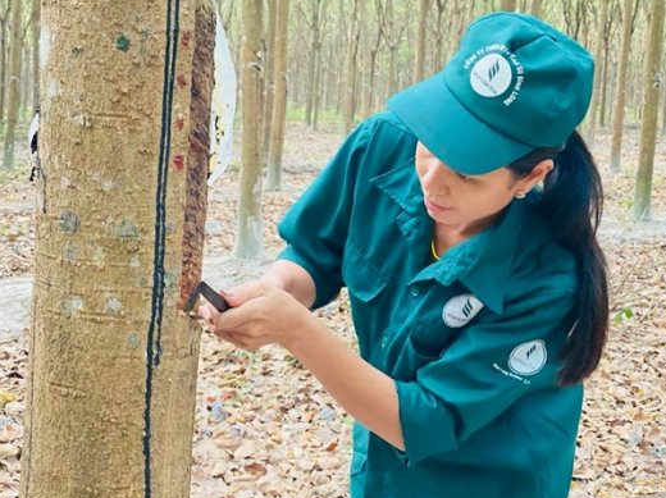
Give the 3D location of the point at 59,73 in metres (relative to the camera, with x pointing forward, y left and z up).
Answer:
(1.04, 0.34, 0.22)

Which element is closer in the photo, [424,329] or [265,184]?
[424,329]

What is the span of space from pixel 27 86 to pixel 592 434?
26902mm

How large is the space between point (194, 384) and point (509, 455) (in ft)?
1.75

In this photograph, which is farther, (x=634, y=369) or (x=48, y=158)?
(x=634, y=369)

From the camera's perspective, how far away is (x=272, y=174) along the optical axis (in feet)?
33.9

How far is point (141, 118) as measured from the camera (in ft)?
3.41

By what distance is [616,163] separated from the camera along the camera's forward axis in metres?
12.8

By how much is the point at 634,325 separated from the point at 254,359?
8.29 feet

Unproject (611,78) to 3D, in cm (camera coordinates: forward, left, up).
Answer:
(3313, -1139, 697)

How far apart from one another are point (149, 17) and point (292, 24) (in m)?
30.9

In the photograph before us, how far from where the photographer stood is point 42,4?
1060mm

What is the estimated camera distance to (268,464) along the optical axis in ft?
11.4

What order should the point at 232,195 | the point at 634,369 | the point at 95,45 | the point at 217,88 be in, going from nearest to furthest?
the point at 95,45 < the point at 217,88 < the point at 634,369 < the point at 232,195

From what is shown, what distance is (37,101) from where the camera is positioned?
1154 mm

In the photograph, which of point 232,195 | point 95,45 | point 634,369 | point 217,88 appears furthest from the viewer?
point 232,195

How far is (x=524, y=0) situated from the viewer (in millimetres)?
15678

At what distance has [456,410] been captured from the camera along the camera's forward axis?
1.23 meters

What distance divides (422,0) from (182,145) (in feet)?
32.0

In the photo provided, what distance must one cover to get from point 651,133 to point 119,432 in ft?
26.0

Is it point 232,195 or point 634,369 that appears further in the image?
point 232,195

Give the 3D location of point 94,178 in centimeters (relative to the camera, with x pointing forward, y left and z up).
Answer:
(103, 30, 9)

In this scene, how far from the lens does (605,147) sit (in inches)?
778
